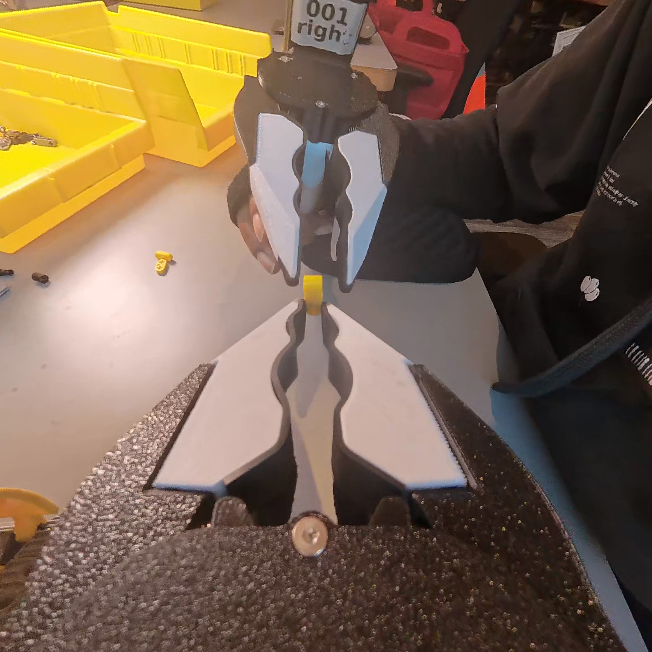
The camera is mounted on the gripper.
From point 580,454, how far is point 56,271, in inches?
About 16.1 in
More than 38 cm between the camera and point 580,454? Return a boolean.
False
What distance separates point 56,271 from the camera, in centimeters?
About 26.6 cm
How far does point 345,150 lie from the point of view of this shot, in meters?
About 0.176 m
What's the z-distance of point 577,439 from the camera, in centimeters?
About 19.0 cm
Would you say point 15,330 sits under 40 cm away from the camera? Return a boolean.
True
